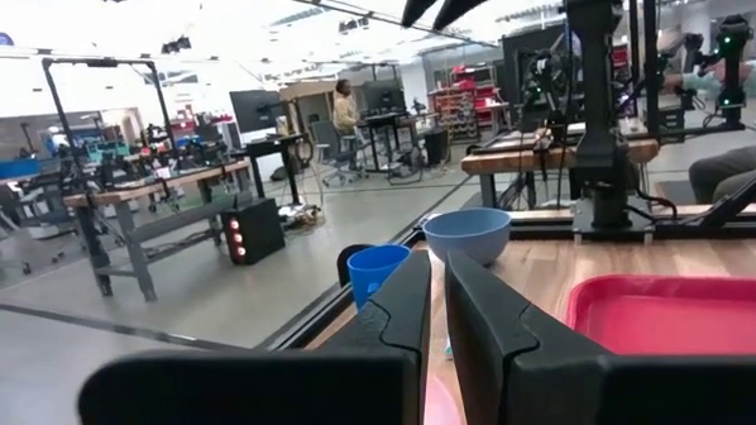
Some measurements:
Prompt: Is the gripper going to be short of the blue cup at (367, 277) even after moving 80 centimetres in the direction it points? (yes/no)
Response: No.

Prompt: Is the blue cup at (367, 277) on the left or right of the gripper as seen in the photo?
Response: Left.

